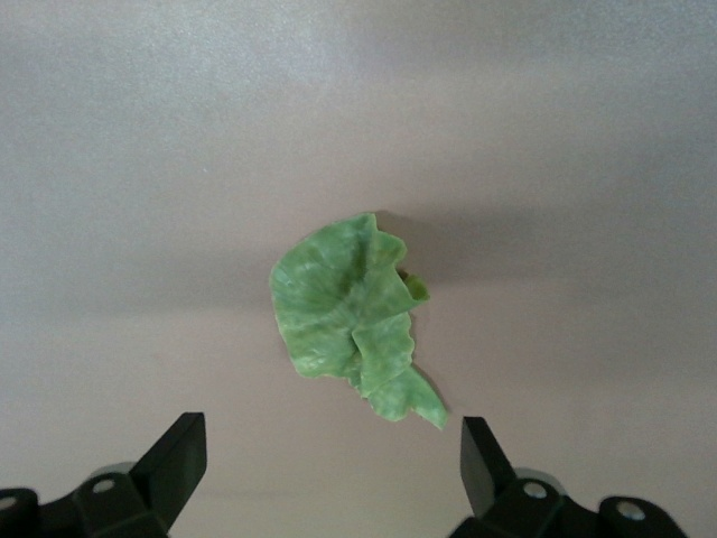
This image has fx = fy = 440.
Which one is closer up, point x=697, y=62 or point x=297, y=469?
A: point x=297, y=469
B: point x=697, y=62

B

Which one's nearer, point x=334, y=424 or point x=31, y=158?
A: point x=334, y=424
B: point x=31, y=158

B

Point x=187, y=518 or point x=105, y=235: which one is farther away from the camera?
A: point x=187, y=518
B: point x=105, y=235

A

